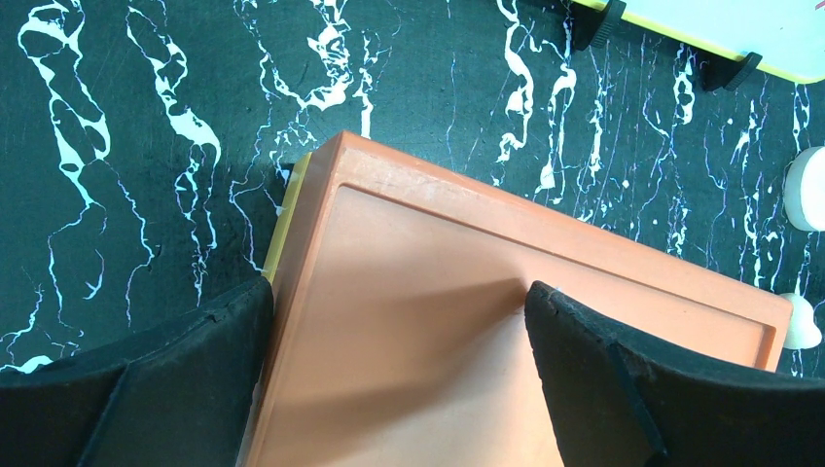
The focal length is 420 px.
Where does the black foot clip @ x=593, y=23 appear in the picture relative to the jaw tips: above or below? Above.
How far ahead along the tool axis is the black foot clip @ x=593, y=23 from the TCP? About 9.0 in.
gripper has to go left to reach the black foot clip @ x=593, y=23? No.
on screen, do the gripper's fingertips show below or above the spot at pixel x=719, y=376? Above.
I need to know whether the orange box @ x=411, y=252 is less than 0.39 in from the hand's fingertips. No.
